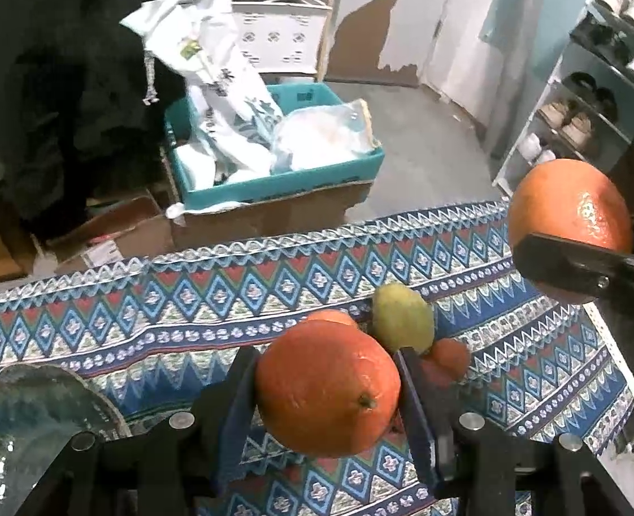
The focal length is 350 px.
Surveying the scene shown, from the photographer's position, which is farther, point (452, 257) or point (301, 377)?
point (452, 257)

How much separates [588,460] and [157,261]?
0.37 m

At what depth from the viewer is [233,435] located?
0.08 m

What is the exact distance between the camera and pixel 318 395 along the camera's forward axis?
3.49 inches

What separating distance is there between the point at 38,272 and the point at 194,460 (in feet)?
3.06

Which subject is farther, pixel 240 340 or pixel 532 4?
pixel 532 4

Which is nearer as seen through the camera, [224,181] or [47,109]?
[47,109]

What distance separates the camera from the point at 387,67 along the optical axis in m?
1.64

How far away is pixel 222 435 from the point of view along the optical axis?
7.3 centimetres

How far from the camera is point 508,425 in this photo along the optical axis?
0.31 m

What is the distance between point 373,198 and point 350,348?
1.02 metres

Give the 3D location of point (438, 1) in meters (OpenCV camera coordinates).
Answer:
(0.617, -1.325, 1.349)

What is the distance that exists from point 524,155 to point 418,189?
0.45 m

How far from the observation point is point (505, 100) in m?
1.26

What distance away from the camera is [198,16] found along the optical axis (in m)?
0.42

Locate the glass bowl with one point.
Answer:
[16,426]

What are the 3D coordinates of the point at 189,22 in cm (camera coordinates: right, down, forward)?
(-19.0, -34.7, 39.9)

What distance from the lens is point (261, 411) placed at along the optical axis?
3.88 inches
